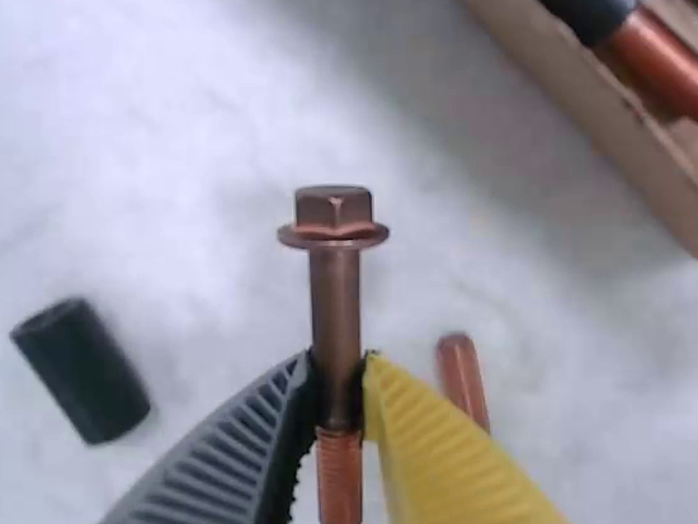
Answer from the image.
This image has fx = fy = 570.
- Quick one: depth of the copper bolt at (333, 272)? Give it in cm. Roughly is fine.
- I'd say 11 centimetres.
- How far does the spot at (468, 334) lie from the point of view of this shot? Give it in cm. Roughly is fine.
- Looks like 15 centimetres.
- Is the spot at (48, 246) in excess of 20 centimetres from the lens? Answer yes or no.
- No.
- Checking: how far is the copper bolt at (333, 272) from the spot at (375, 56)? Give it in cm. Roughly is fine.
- It's about 5 centimetres.
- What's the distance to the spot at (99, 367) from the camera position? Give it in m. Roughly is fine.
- It's roughly 0.14 metres from the lens.
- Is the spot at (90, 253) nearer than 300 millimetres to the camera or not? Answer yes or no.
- Yes.
